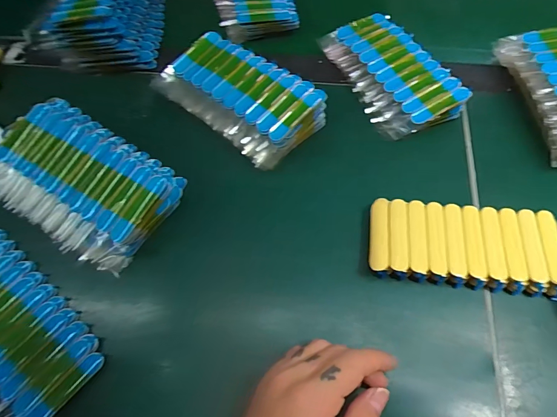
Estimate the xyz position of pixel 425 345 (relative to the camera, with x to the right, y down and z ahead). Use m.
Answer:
(0.114, 0.106, 0.275)

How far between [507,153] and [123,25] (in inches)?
16.09

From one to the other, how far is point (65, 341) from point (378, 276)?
0.839 feet

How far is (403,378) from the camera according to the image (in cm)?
26.8

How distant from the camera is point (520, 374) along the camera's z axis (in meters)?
0.26

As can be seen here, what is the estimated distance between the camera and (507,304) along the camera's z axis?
0.28 m

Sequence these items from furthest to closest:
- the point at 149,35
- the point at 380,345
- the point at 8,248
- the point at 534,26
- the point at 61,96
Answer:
the point at 534,26, the point at 149,35, the point at 61,96, the point at 8,248, the point at 380,345

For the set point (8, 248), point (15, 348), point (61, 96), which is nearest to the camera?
point (15, 348)

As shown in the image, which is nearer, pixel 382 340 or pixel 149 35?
pixel 382 340

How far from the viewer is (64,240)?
0.32m

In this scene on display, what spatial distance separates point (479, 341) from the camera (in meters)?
0.27

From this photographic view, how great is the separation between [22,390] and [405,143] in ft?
1.23

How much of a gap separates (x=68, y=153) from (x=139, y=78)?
0.13 meters

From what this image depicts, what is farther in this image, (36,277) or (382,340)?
(36,277)

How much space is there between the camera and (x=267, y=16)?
427mm

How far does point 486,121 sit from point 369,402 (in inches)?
11.68

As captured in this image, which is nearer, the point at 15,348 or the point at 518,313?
the point at 518,313

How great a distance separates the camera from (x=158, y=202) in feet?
1.03

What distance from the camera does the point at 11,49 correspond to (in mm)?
453

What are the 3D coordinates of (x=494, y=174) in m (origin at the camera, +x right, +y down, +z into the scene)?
(0.207, -0.032, 0.333)

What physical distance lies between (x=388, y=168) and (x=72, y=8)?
1.174 feet

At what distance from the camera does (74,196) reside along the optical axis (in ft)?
1.04

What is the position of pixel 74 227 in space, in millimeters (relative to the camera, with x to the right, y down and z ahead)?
(-164, 16, 317)
